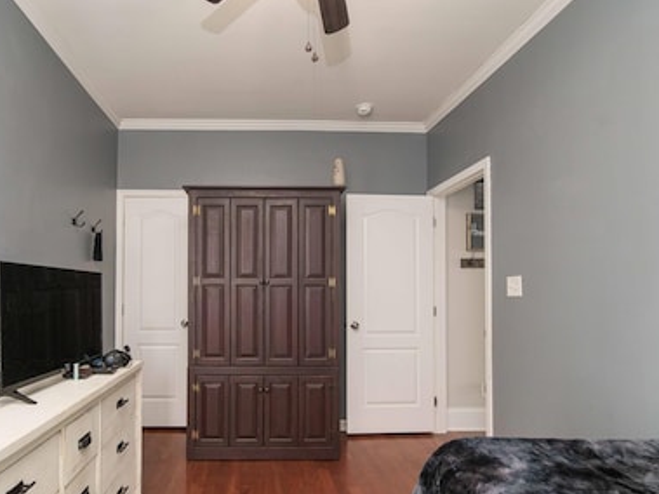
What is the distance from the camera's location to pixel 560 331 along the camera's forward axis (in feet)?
7.44

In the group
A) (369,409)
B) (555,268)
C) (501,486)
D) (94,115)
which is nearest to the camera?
(501,486)

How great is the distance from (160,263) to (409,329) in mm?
2335

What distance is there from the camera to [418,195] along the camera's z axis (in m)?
3.92

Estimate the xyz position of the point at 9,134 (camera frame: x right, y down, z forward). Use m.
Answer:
(-1.59, -0.56, 1.76)

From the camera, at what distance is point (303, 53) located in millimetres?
2711

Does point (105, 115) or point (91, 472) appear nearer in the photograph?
point (91, 472)

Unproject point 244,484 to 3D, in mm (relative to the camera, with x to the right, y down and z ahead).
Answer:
(-576, 1582, 2436)

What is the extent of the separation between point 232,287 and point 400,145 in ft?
6.88

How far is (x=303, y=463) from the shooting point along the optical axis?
2.85 meters

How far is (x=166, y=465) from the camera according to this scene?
261cm

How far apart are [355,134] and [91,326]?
287 centimetres

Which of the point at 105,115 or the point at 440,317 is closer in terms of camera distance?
the point at 105,115

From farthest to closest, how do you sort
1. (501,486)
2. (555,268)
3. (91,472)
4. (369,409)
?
(369,409) → (555,268) → (91,472) → (501,486)

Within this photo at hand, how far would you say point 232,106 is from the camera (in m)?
3.37

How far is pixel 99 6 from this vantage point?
2080 millimetres

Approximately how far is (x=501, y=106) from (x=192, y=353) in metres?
2.70

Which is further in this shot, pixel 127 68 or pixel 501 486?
pixel 127 68

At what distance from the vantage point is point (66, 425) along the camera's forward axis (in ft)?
3.94

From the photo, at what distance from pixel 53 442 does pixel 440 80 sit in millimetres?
3249

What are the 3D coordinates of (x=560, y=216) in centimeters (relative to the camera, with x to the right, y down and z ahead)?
(113, -13, 232)

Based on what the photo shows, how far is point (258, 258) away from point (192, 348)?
867mm

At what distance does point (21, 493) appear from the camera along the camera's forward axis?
0.90 meters
